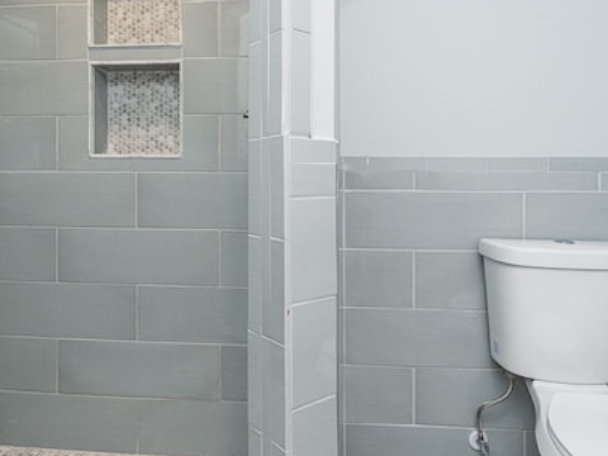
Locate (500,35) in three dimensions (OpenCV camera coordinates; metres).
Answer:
(0.60, -0.59, 1.52)

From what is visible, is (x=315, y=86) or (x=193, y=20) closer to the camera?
(x=315, y=86)

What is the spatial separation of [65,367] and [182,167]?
2.49ft

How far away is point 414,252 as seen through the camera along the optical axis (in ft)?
5.19

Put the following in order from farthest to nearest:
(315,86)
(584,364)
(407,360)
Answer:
(407,360) → (584,364) → (315,86)

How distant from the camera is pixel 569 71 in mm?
1506

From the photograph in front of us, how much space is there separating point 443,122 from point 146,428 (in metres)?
1.36

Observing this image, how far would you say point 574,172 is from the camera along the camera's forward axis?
59.9 inches

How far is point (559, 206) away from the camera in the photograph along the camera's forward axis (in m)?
1.53

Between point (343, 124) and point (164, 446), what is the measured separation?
3.88 ft

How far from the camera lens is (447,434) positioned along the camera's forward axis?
1606 millimetres

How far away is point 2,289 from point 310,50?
4.41ft

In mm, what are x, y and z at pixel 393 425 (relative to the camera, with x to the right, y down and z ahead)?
(282, 618, 1621)

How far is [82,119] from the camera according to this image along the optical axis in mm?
1606

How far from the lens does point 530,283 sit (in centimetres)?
137

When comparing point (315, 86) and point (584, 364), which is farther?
point (584, 364)

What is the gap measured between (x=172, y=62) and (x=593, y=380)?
1522 millimetres

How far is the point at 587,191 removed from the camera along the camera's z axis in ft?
4.99

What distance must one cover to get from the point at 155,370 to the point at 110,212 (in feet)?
1.73

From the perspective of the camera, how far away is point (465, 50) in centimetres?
153

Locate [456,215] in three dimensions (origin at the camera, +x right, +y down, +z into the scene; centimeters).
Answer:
(47, -4, 156)

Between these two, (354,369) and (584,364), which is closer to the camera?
(584,364)

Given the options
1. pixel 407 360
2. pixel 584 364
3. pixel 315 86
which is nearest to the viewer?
pixel 315 86
